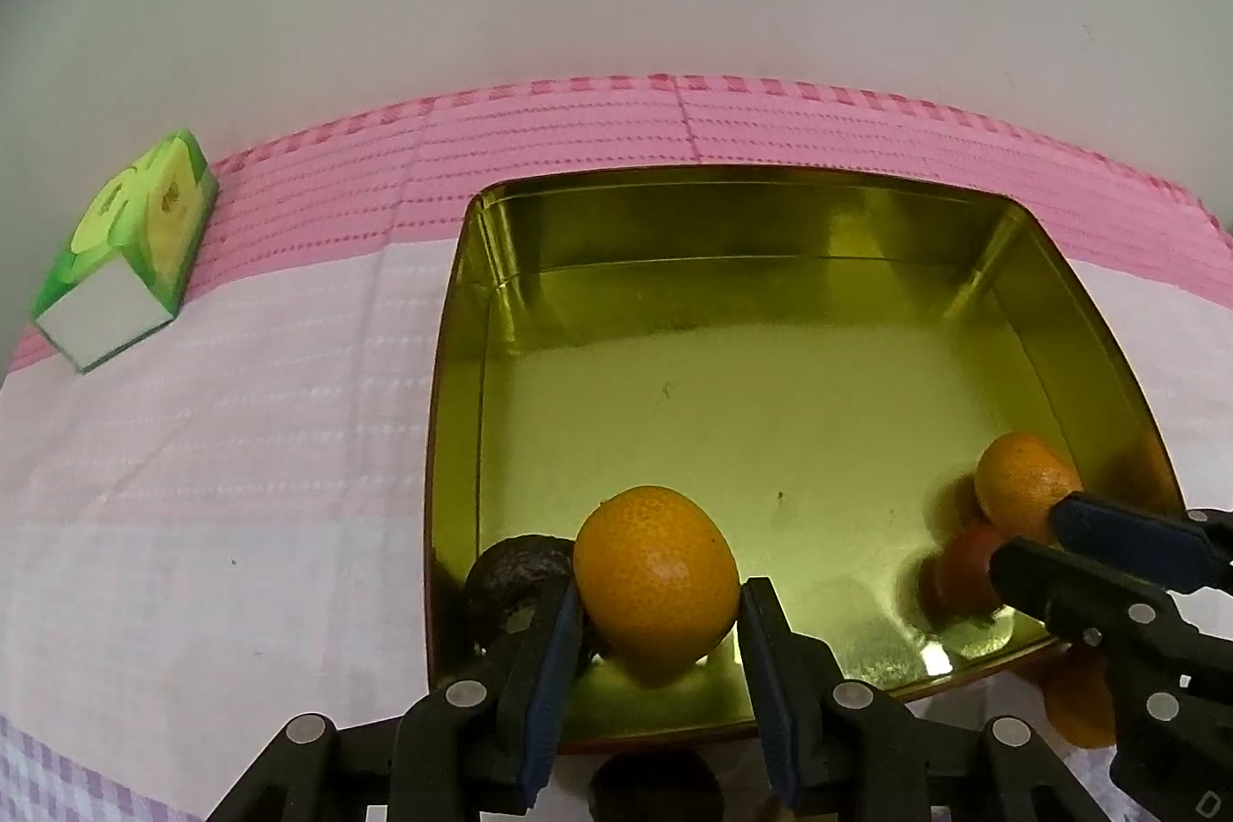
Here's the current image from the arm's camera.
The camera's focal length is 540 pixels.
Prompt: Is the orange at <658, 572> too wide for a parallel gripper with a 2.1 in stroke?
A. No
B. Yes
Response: A. No

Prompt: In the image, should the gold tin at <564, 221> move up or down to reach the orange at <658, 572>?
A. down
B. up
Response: A. down

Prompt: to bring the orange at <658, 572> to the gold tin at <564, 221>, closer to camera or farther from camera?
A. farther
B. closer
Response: A. farther

